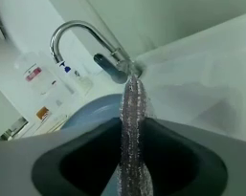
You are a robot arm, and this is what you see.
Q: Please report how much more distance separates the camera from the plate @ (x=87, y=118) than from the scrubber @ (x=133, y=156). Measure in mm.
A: 220 millimeters
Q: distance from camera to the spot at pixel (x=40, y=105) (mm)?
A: 3639 millimeters
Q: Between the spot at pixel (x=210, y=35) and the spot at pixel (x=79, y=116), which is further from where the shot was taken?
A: The spot at pixel (x=79, y=116)
